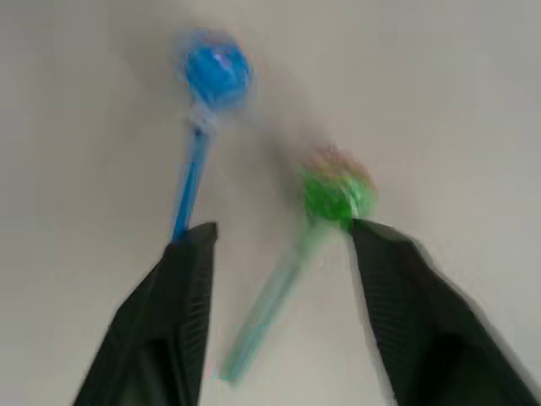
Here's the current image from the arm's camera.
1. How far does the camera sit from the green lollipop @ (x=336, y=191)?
10.1 centimetres
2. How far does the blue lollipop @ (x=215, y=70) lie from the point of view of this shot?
10.3 centimetres
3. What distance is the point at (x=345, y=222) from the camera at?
10.1 centimetres
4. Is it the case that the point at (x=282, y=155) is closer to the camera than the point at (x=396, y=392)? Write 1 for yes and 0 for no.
0
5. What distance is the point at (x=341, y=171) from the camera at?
10.5 centimetres
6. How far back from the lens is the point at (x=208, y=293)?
8.3 centimetres
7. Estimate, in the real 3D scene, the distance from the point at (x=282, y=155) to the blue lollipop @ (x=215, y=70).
3.6 centimetres
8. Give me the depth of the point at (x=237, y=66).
10.5 centimetres
